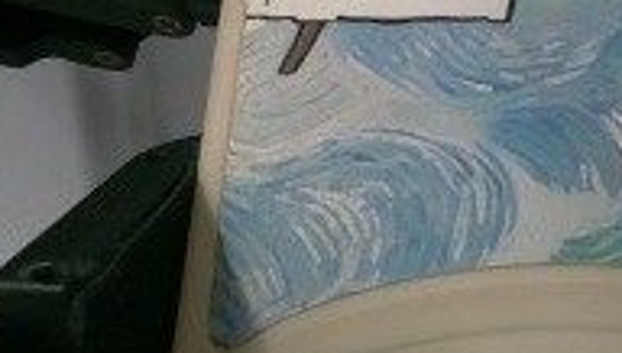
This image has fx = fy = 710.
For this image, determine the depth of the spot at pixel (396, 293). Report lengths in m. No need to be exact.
~0.07m
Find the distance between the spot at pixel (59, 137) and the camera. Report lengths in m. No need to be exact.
~0.22m
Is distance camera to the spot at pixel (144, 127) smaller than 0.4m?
Yes
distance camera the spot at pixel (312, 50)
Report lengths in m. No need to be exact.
~0.08m
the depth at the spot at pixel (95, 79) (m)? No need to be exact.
~0.23m
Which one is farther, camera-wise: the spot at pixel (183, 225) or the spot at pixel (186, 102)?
The spot at pixel (186, 102)
